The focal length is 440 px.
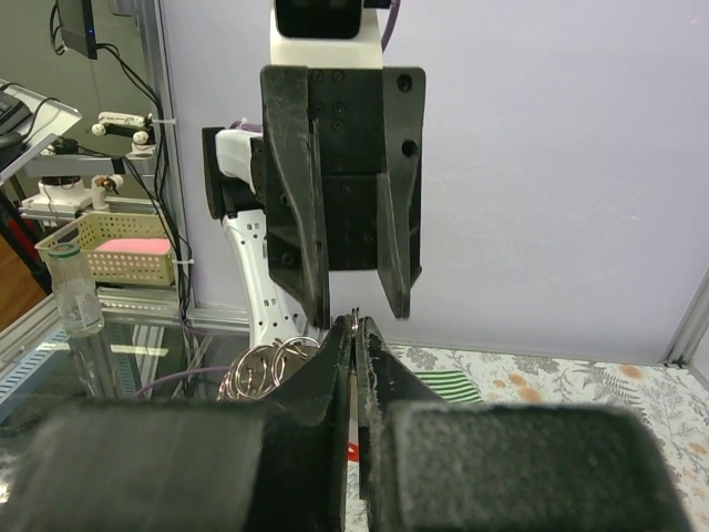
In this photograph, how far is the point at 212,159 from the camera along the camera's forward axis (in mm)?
538

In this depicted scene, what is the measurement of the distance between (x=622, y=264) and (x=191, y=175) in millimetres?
819

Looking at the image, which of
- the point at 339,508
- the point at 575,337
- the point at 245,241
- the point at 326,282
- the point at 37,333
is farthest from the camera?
the point at 575,337

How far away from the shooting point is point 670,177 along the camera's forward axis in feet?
2.430

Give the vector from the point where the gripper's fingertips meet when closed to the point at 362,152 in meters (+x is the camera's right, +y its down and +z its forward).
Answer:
(0.003, -0.077, 0.066)

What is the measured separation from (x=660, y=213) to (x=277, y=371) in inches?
28.49

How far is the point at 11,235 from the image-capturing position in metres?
1.421

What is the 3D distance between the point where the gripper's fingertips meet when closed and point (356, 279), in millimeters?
711

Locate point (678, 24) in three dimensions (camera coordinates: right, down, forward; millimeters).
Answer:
(474, -365, 637)

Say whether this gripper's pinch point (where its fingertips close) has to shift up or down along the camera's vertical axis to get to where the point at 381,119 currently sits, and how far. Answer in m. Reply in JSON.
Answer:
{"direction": "up", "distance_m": 0.093}

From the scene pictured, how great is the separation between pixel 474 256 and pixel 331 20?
0.672 meters

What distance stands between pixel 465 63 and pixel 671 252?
1.726 feet

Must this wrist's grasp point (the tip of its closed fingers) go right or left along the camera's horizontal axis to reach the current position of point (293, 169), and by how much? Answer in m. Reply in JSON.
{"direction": "left", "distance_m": 0.027}

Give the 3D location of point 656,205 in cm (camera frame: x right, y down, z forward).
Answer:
(53.1, -11.6, 76.4)

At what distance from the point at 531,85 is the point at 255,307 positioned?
1.792ft

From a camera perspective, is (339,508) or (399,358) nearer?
(339,508)

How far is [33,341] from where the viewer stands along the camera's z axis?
0.764 meters

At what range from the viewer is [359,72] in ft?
0.674

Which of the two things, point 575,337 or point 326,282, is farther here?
point 575,337

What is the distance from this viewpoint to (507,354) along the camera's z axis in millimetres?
845

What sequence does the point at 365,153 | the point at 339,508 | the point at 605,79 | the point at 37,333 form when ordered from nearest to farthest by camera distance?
1. the point at 339,508
2. the point at 365,153
3. the point at 605,79
4. the point at 37,333

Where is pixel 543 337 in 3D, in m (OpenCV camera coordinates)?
(0.387, 0.139, 0.905)

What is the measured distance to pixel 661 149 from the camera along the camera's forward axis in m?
0.719

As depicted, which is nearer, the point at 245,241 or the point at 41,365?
the point at 245,241

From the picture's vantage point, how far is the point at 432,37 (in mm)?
659

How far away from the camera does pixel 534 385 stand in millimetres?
767

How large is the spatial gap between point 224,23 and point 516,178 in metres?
0.538
